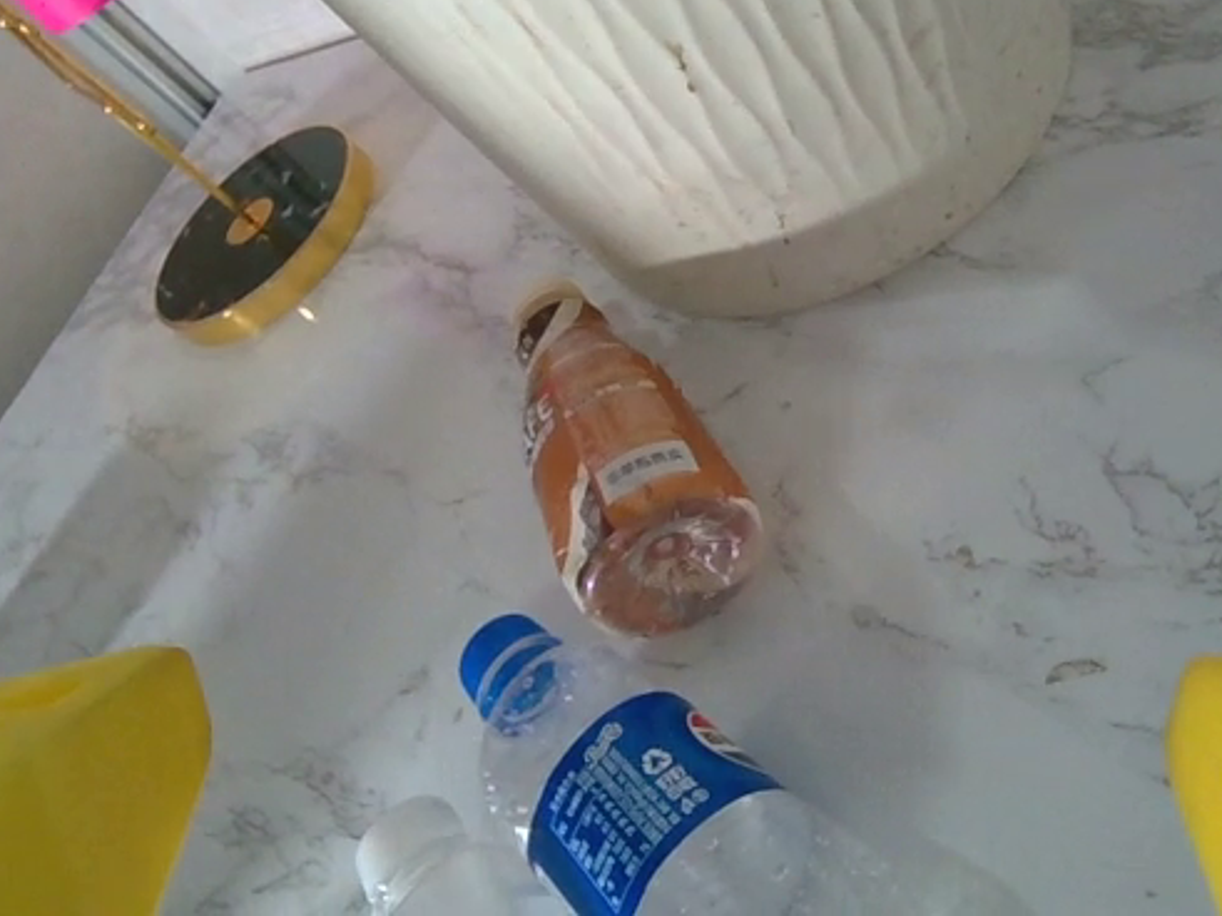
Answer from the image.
<question>From the viewpoint of someone facing the lens, which side is the orange-labelled bottle at column 658, row 531 on when compared to the white cap at column 414, row 827, right or left?</question>
<answer>left</answer>
<question>In a horizontally flipped copy of this photo, which side would the orange-labelled bottle at column 658, row 531 be on compared with the white cap at column 414, row 827, left or right?</question>
<answer>left</answer>
